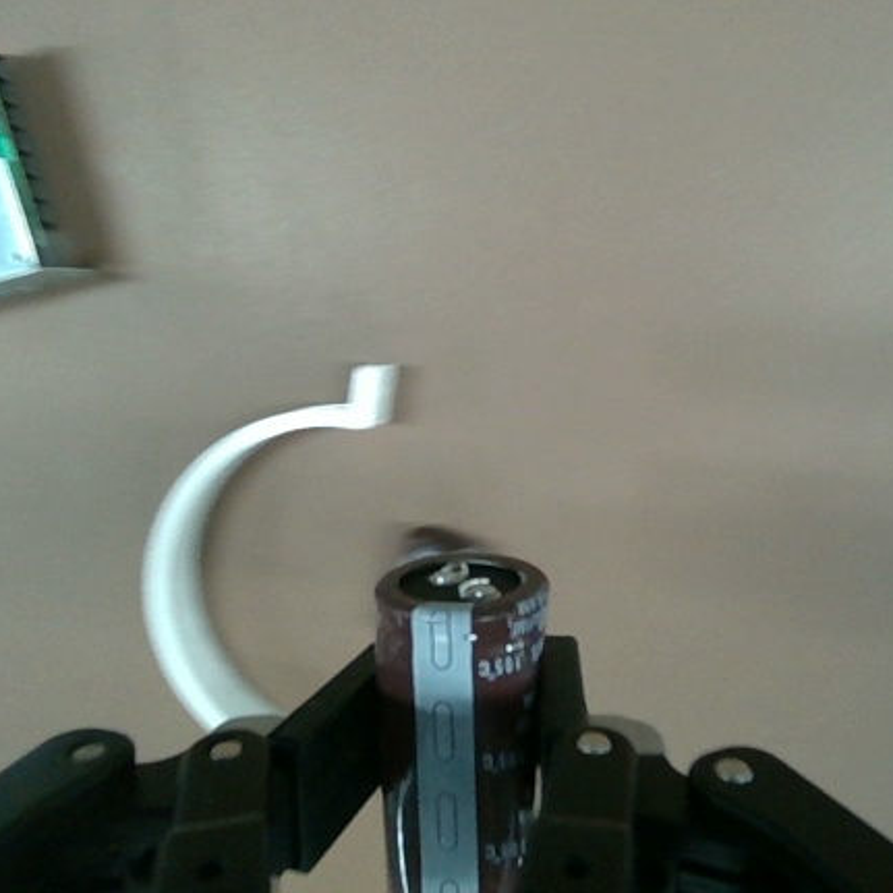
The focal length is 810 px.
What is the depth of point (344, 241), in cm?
33.2
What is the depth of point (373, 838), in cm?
37.5
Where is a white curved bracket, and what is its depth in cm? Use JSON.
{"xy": [206, 680], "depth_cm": 34.6}
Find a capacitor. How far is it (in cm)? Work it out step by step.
Pixel: (458, 645)
Edges: (384, 719), (533, 719)
Apparent span = 533 − 384 = 149 px
Real span ≈ 2.4 cm
Distance from the camera = focal length × real span ÷ apparent span = 810 × 2.4 ÷ 149 = 13.0 cm
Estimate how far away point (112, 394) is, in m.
0.352
